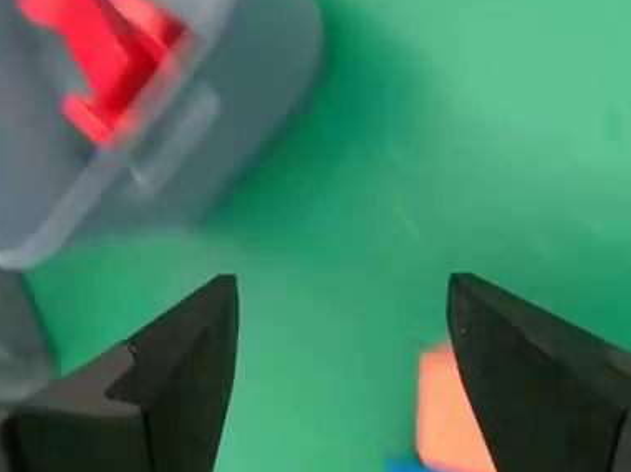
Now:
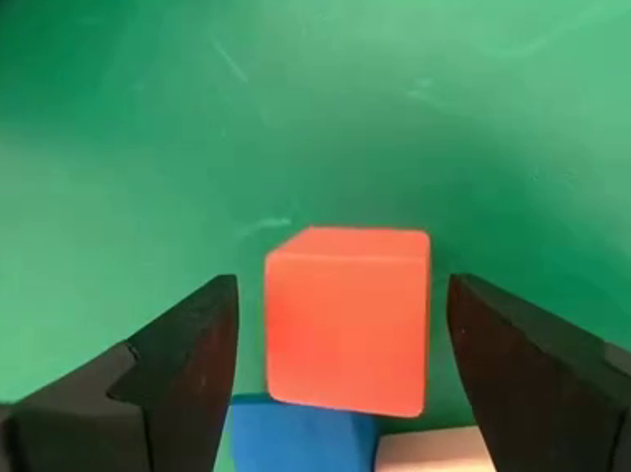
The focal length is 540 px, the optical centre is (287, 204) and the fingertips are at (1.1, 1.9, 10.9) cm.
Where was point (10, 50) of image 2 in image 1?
[259, 199]
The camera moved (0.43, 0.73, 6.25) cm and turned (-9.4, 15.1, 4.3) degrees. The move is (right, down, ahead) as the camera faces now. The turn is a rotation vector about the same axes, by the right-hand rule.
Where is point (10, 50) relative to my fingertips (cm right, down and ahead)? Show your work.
Match in image 1: (259, 199)
Lens distortion: small
With the camera's turn undone = (259, 199) rotated by (9.4, -15.1, -4.3) degrees = (105, 114)
Parallax in x = 105 − 10 = 95 px
Pixels from centre = 105 − 287 = -182 px
Depth = (focal length × move right − pixels from centre × move ahead) ÷ parallax = (540 × 0.43 − (-182) × 6.25) ÷ 95 = (232.2 − (-1137.5)) ÷ 95 = 1369.7 ÷ 95 = 14.4 cm
Right of the camera = (x − centre x) × depth ÷ focal length = (10 − 287) × 14.4 ÷ 540 = -7.4 cm
Down from the camera = (y − centre y) × depth ÷ focal length = (50 − 204) × 14.4 ÷ 540 = -4.1 cm
Offset = (right, down, depth) − fingertips = (-7.4, -4.1, 14.4) − (1.1, 1.9, 10.9) = (-8.5, -6.0, 3.5) cm
Between the fingers? no
